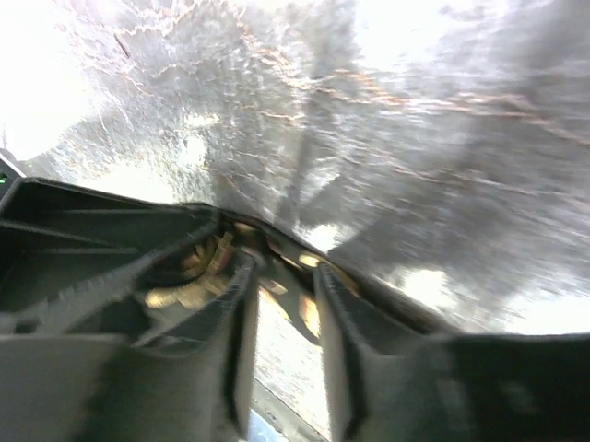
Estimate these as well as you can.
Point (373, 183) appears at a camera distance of 11 cm.
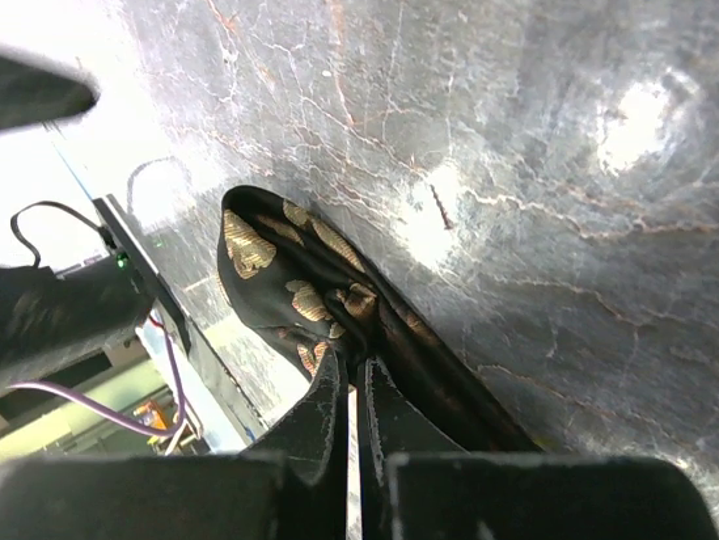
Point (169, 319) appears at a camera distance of 46 cm.
